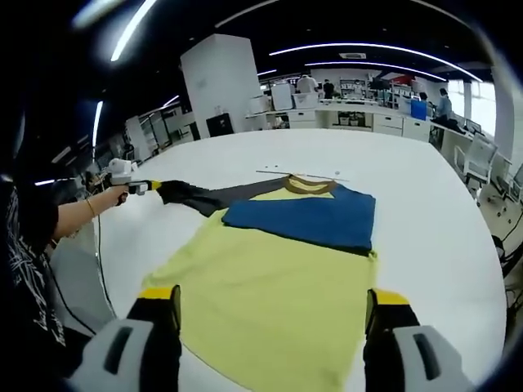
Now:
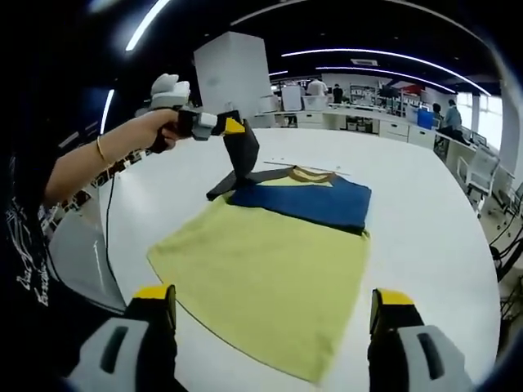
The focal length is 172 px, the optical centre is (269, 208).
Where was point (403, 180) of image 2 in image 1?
[406, 183]
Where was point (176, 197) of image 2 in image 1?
[168, 216]
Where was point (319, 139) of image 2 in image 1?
[314, 140]
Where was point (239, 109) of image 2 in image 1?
[230, 111]
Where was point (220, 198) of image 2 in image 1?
[213, 219]
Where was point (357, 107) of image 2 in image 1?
[348, 101]
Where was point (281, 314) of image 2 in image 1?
[286, 351]
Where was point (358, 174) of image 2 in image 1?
[357, 179]
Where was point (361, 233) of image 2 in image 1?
[368, 254]
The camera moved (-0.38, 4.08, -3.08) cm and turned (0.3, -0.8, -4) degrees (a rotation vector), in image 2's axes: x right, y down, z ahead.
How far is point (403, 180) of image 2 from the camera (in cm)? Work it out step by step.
In image 1: (406, 183)
Lens distortion: too large to triangulate
Depth by eye ≈ 38.9 cm
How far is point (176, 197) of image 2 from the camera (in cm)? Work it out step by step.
In image 1: (168, 216)
Lens distortion: too large to triangulate
Depth by eye ≈ 47.2 cm
